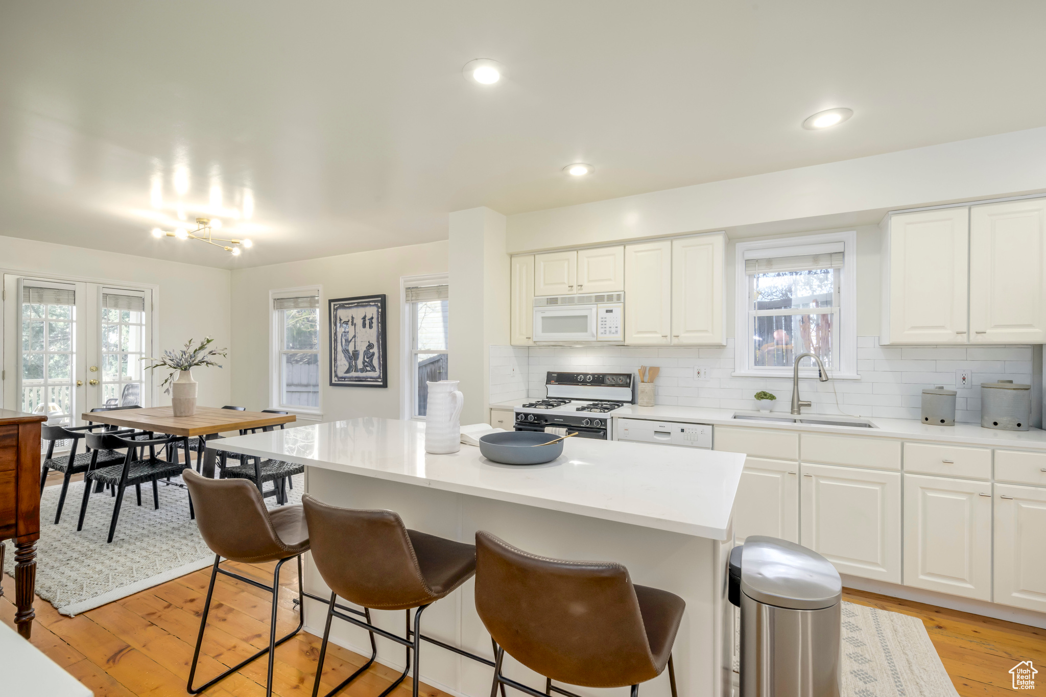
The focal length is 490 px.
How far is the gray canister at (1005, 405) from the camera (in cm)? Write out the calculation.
Opposite edges: (981, 405), (1031, 405)
Real span: about 27.1 cm
Span in pixels = 1031 - 981 = 50 px
Depth = focal length * real span / span in pixels = 490 * 27.1 / 50 = 265.6 cm
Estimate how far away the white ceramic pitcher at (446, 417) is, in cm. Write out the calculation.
Opposite edges: (445, 380), (443, 453)
Real span: about 29.4 cm
Span in pixels = sqrt((445 - 443)^2 + (453 - 380)^2) = 73 px
Depth = focal length * real span / span in pixels = 490 * 29.4 / 73 = 197.3 cm
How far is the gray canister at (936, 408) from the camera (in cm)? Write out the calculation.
Opposite edges: (938, 387), (938, 425)
Real span: about 21.8 cm
Span in pixels = 425 - 387 = 38 px
Depth = focal length * real span / span in pixels = 490 * 21.8 / 38 = 281.1 cm
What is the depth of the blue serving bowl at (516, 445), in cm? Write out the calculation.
Opposite edges: (479, 447), (563, 447)
Real span: about 29.8 cm
Span in pixels = 563 - 479 = 84 px
Depth = focal length * real span / span in pixels = 490 * 29.8 / 84 = 173.8 cm
